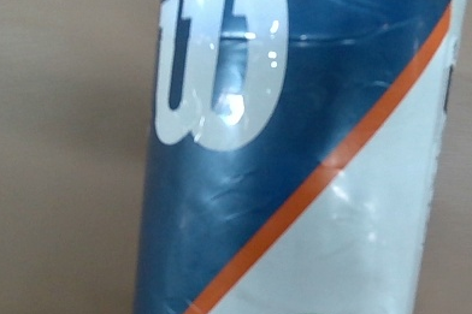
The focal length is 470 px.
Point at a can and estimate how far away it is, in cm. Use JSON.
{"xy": [310, 29], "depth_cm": 8.1}
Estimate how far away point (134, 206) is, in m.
0.21
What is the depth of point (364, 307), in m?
0.09
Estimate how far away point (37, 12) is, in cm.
19.9
